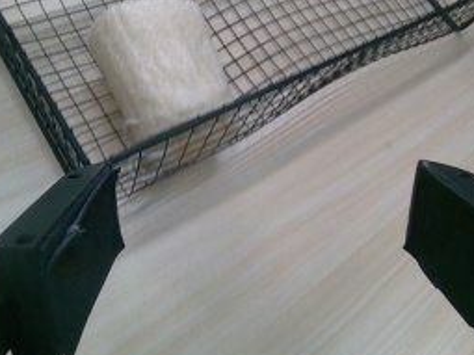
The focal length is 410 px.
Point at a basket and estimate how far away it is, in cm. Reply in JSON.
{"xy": [318, 4], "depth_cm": 33.8}
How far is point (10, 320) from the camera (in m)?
0.065
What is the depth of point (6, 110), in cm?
22.9
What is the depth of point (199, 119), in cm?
16.7
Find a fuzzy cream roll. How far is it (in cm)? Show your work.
Position in the image: (149, 38)
Edges: (107, 81), (210, 39)
Apparent size = √((210 - 107)² + (81 - 39)²) = 111 px
Actual size ≈ 5.8 cm
Depth = focal length · actual size / apparent size = 410 · 5.8 / 111 = 21.4 cm
